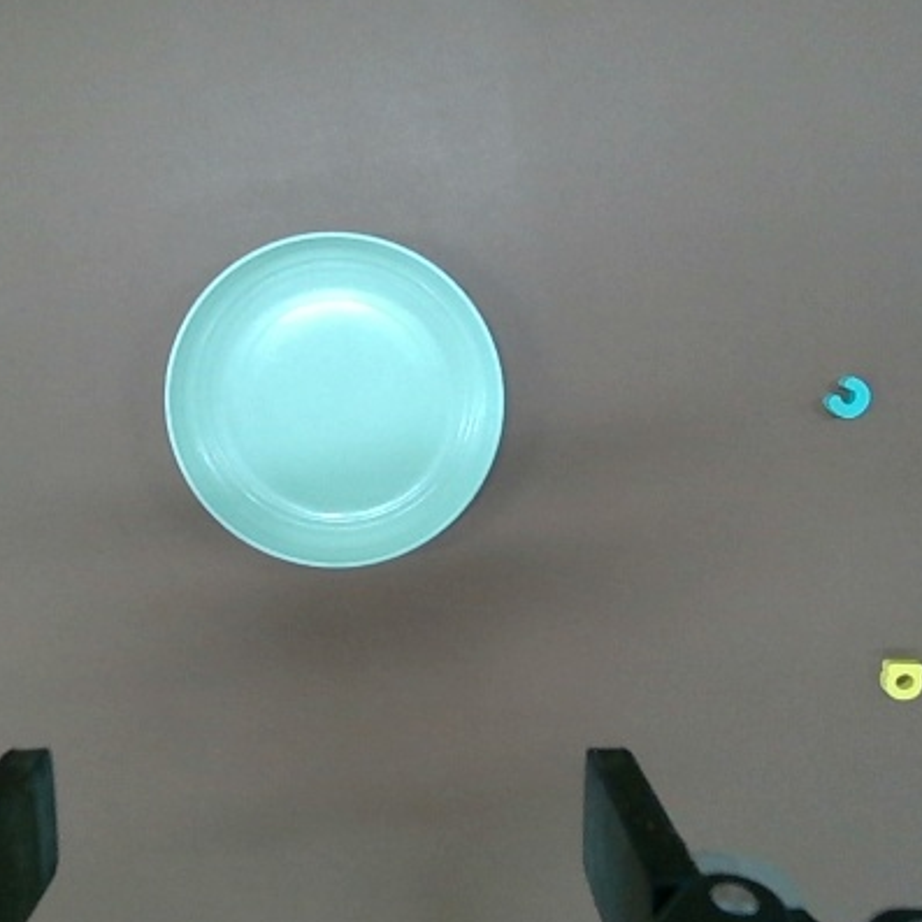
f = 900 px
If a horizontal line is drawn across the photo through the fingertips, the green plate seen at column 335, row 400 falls above it.
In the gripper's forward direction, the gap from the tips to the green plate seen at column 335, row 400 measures 15.2 inches.
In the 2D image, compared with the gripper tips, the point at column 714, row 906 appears lower.
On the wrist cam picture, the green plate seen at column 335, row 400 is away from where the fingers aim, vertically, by 1.8 inches up.
